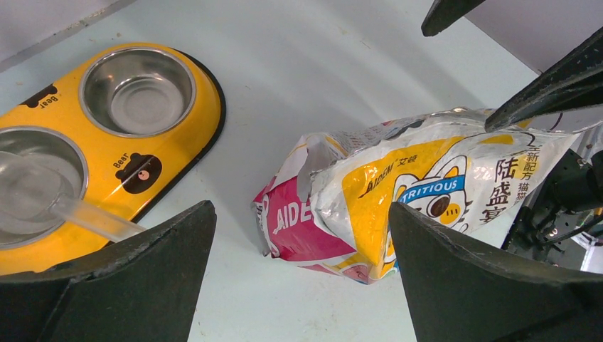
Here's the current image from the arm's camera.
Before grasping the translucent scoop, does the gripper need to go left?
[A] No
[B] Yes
[B]
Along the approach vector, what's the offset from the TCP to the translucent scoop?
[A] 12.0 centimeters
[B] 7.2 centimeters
[A]
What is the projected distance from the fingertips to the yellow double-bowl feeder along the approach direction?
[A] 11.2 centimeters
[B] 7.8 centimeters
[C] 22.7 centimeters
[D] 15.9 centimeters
[C]
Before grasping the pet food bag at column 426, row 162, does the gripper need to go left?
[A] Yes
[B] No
[B]
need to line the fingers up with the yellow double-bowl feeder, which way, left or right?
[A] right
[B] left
[B]
